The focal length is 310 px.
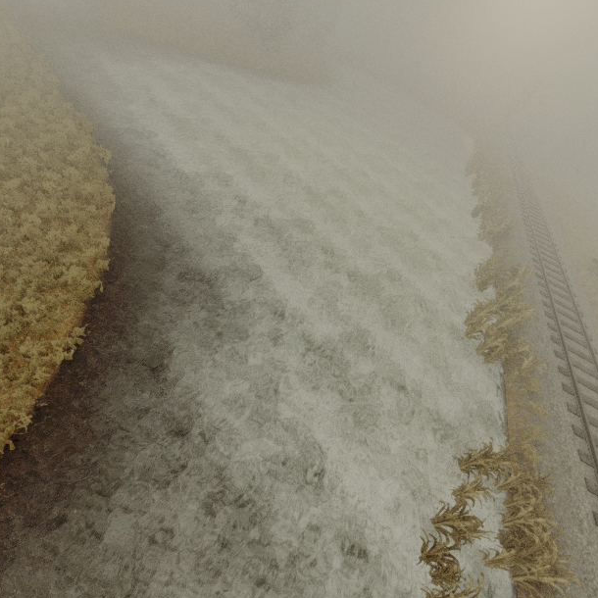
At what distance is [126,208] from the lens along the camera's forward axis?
41.7ft

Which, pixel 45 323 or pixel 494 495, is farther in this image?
pixel 494 495

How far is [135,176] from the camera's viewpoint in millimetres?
14343

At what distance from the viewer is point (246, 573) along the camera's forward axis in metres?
6.44

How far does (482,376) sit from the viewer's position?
1264cm

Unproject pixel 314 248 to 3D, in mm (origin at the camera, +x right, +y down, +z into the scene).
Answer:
(750, -2412, 15086)

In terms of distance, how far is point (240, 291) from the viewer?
1165 cm

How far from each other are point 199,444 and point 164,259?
6.72 m

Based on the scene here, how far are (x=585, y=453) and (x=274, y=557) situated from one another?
1065 cm

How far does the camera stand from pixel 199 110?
2205cm

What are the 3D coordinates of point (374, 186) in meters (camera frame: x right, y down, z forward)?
(5.54, -8.12, 22.78)

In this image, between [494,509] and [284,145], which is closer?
[494,509]

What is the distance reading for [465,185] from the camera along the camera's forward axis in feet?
96.1

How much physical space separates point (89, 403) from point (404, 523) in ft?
27.8

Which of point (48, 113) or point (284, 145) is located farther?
point (284, 145)

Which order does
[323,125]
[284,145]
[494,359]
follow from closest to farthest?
[494,359]
[284,145]
[323,125]

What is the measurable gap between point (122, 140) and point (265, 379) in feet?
47.9

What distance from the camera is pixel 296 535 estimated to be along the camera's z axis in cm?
714

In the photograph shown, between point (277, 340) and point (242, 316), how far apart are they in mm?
1504

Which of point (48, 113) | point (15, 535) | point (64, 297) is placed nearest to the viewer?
point (15, 535)
